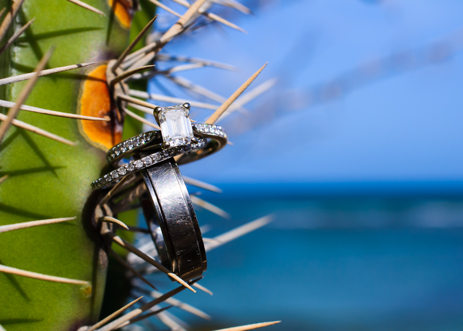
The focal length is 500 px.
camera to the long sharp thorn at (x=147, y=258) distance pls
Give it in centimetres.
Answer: About 8.4 cm
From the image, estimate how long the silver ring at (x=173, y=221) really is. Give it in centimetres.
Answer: About 2.0 cm
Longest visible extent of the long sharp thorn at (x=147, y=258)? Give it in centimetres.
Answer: About 1.8 cm
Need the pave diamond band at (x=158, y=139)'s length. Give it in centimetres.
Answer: About 2.1 cm
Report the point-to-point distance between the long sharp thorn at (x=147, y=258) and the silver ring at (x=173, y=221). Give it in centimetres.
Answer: About 0.8 cm
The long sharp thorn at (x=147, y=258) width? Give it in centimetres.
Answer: About 0.1 cm
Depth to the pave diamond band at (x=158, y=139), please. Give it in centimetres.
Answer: About 8.8 cm
